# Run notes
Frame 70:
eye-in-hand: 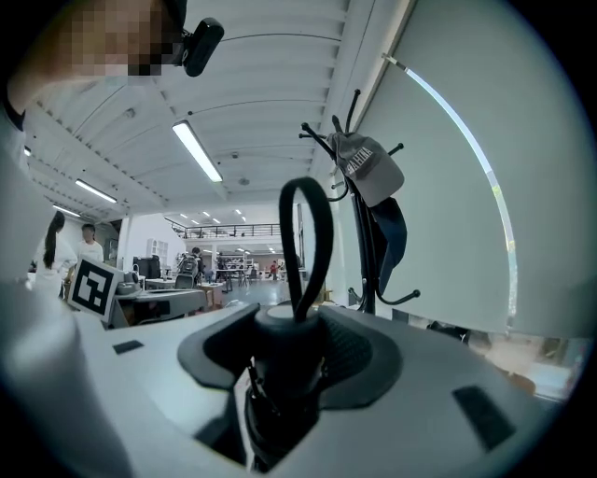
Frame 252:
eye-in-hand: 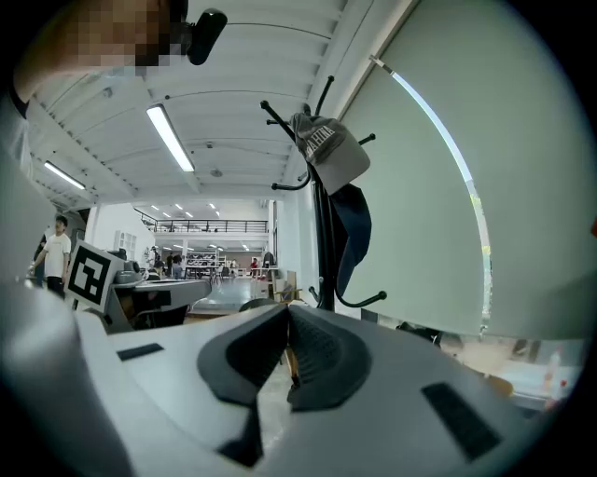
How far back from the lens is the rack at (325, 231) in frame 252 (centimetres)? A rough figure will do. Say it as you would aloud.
Thirty-two centimetres.
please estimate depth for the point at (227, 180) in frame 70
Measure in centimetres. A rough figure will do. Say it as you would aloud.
Two hundred sixty-four centimetres.
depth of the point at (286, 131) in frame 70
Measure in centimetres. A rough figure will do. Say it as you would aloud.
One hundred sixty-nine centimetres.
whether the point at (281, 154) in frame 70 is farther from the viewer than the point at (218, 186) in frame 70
No.
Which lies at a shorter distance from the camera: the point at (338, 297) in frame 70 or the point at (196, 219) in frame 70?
The point at (338, 297) in frame 70.
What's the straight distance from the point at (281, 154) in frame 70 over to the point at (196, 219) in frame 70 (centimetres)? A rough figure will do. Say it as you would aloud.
Three hundred twenty-nine centimetres.
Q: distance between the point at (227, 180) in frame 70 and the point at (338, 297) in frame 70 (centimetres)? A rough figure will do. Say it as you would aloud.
Two hundred ninety-three centimetres.
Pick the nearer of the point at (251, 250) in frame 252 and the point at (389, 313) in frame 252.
The point at (389, 313) in frame 252.
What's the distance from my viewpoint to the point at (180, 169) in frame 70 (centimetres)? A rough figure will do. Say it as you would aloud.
Two hundred two centimetres.
